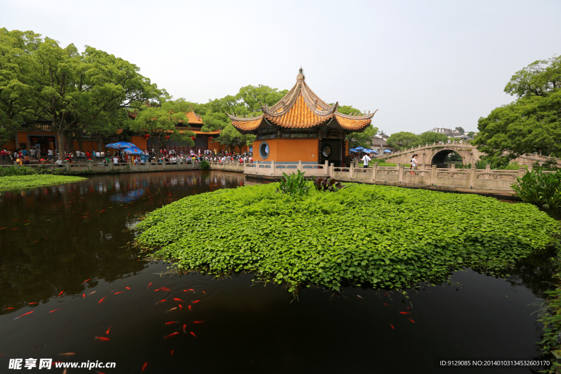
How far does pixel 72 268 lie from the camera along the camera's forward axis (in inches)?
181

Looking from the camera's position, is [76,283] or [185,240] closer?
[76,283]

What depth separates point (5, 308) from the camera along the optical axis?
347 centimetres

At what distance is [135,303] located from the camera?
3586mm

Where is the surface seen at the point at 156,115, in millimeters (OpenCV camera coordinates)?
(-11984, -6878, 25062)

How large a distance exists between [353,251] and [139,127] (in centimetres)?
2647

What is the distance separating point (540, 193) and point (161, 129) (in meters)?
27.1

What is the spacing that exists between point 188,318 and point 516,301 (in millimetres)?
4589

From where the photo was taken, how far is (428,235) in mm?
5180

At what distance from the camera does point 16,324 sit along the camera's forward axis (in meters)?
3.14

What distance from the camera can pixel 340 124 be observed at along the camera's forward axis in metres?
17.3

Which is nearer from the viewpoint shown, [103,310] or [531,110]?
[103,310]

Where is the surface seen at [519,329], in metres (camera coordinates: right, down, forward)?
(2.90, 1.73, 3.15)

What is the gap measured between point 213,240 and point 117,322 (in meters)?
2.35

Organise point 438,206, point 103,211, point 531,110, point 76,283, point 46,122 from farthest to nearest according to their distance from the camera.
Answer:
point 46,122 → point 531,110 → point 103,211 → point 438,206 → point 76,283

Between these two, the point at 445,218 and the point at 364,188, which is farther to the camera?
the point at 364,188

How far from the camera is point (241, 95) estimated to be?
33.7m

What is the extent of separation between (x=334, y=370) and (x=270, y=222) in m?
3.73

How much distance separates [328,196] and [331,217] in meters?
1.89

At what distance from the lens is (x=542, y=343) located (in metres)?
2.89

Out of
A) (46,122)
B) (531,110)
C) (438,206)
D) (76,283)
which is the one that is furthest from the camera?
(46,122)

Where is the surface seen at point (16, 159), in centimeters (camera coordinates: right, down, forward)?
(-2209, -229, 2169)

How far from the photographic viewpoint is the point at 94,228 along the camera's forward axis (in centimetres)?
682
